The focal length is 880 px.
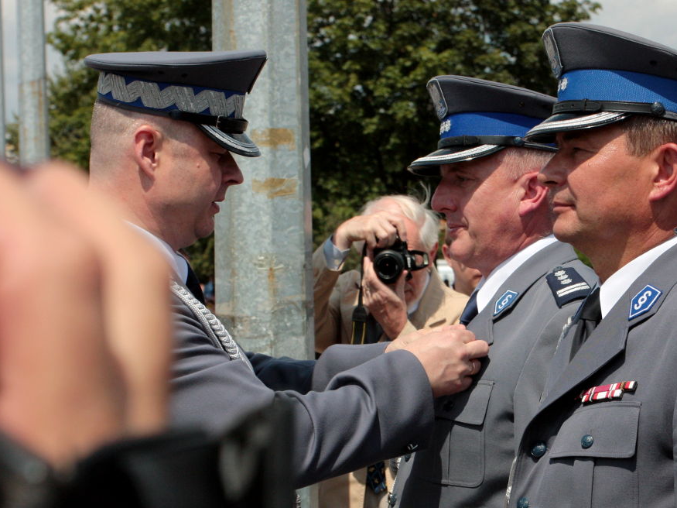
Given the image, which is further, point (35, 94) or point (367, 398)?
point (35, 94)

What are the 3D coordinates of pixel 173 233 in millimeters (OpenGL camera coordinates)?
(-426, 53, -2272)

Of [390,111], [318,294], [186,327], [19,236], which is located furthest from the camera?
[390,111]

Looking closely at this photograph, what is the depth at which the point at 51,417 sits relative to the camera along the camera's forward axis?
518 mm

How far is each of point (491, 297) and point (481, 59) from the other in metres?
16.1

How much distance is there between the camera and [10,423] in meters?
0.51

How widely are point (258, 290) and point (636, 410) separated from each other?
4.87 ft

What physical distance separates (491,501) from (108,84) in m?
1.50

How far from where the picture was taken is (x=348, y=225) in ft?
12.7

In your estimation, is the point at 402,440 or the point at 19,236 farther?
the point at 402,440

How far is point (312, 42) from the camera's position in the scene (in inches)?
754

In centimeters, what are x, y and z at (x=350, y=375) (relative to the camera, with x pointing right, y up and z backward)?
(3, -30, -220)

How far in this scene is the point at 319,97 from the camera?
18.4 metres

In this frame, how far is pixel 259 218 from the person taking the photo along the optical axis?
2.91m

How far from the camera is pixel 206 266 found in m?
19.5

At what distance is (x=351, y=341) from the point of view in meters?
4.07

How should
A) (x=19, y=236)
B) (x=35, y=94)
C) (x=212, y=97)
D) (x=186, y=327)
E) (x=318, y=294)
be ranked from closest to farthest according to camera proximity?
(x=19, y=236), (x=186, y=327), (x=212, y=97), (x=318, y=294), (x=35, y=94)

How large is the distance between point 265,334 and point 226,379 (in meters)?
1.00

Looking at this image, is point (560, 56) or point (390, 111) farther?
point (390, 111)

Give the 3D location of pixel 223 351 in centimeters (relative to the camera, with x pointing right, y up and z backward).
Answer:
(-27, -23, -210)

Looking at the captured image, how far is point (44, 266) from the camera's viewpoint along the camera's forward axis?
51 cm

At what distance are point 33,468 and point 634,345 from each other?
1.58 m

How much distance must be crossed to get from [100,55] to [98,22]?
66.3 ft
